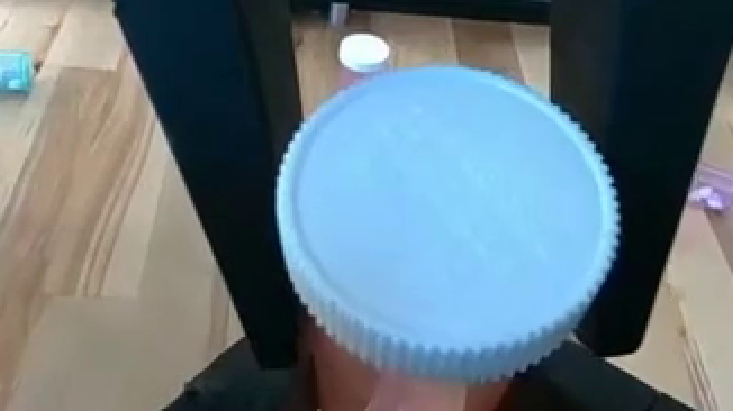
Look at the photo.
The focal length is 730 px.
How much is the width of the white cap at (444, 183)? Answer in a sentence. The white cap at (444, 183) is roughly 2.8 cm across.
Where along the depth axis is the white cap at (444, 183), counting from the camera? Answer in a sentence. From where the picture was taken, the white cap at (444, 183) is about 6.0 cm away.
